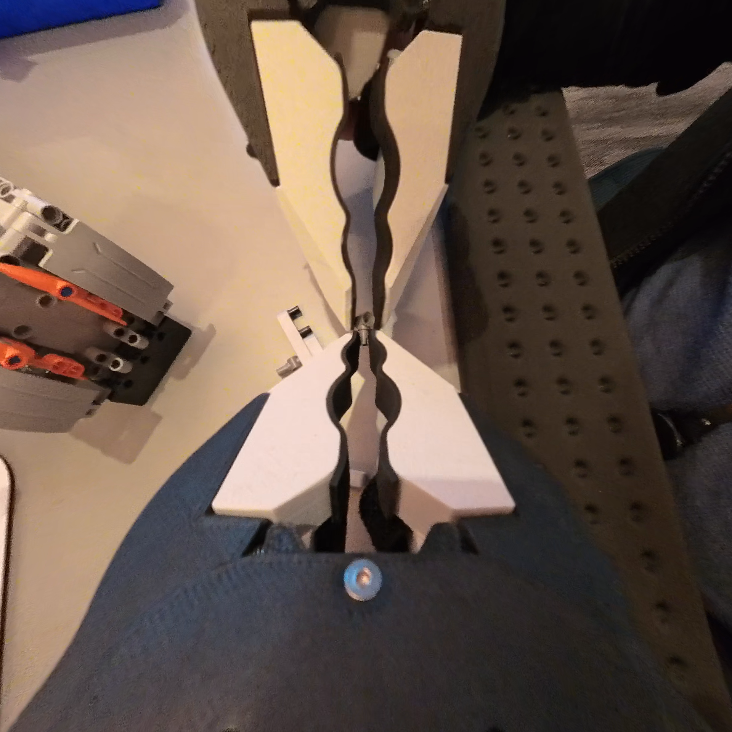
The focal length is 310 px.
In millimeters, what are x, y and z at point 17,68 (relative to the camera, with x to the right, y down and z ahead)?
(-307, -262, 271)

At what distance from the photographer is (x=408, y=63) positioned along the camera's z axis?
0.10 metres

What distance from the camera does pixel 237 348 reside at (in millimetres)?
203

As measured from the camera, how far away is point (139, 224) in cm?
22.8

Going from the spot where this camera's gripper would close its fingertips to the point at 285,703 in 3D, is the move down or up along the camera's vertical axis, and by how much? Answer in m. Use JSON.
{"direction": "down", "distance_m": 0.057}

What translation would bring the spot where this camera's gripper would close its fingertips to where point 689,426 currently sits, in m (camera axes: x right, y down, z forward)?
(0.173, 0.048, 0.013)

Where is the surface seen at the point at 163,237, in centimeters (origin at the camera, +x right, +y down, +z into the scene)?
(-14.8, -9.4, 22.5)

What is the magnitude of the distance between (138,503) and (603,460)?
26.0 centimetres

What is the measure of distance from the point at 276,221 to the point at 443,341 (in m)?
0.15

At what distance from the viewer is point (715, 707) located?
133 millimetres

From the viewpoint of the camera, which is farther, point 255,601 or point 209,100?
point 209,100

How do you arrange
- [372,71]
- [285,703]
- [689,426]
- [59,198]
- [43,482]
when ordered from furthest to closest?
[59,198] > [43,482] > [689,426] > [372,71] > [285,703]

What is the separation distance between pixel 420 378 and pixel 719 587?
21.6cm

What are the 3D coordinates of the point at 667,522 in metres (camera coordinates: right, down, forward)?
(0.148, 0.077, 0.150)

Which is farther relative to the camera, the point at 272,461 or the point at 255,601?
the point at 272,461

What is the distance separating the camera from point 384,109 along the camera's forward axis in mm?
101

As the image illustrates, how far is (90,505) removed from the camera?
0.18 metres

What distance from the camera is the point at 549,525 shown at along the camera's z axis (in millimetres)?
60

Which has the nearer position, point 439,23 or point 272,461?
point 272,461

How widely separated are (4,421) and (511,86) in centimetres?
34.7

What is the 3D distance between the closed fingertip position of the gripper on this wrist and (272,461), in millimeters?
90

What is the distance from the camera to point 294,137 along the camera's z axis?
100 millimetres

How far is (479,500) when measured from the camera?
0.07 m

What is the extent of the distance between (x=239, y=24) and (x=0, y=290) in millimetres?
133

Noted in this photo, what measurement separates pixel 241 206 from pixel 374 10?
0.525 ft

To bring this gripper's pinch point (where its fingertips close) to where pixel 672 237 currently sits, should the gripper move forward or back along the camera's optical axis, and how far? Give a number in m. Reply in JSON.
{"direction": "forward", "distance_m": 0.031}

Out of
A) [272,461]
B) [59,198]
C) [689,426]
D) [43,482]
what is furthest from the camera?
[59,198]
